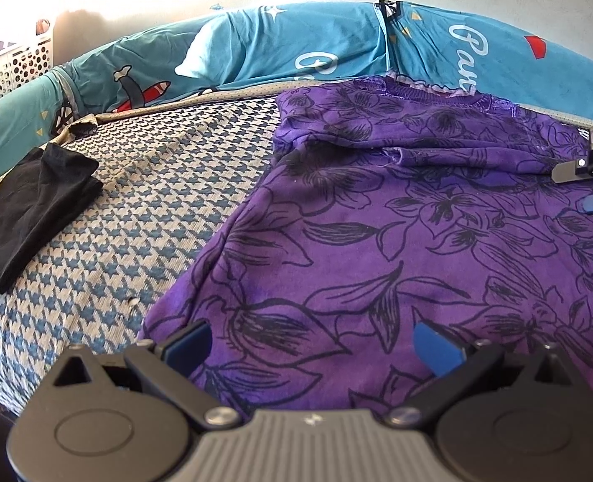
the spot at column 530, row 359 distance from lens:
2.7 inches.
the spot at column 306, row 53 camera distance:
19.2 inches.
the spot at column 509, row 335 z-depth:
5.6 inches.
